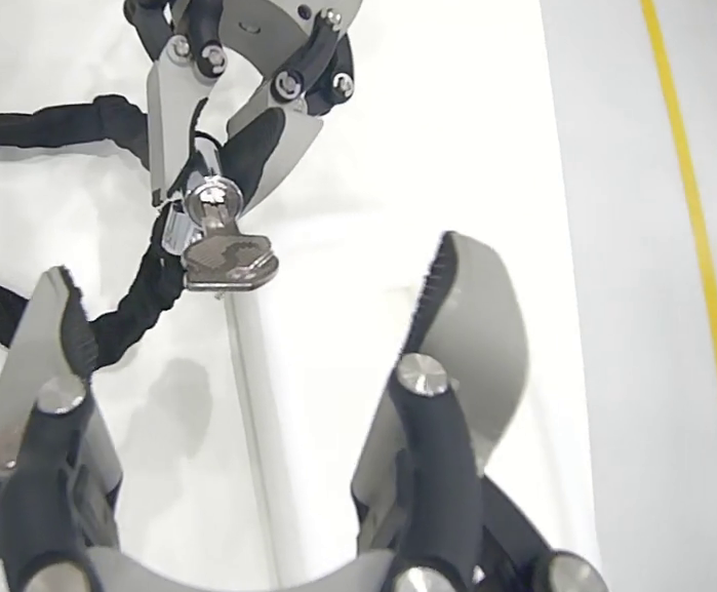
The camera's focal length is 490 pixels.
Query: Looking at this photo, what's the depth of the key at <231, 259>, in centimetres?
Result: 14.0 centimetres
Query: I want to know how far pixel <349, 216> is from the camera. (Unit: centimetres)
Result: 30.8 centimetres
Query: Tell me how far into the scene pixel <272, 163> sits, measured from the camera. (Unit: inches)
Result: 6.5 inches
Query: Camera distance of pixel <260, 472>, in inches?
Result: 11.6 inches
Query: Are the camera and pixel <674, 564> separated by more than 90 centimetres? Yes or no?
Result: yes
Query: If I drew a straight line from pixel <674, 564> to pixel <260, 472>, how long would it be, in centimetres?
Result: 153.9 centimetres
